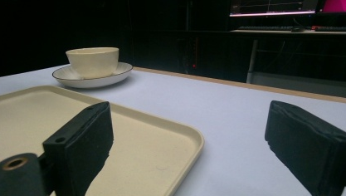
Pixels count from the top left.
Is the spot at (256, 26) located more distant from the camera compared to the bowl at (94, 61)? Yes
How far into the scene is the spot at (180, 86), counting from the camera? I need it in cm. Around 40.3 cm.
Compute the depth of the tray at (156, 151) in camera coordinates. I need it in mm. The depth is 199 mm.
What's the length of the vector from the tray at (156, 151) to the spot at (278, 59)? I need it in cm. Roughly 176.0 cm.
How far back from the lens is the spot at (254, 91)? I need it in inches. It's 15.0 in away.
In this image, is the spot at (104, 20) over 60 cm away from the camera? Yes
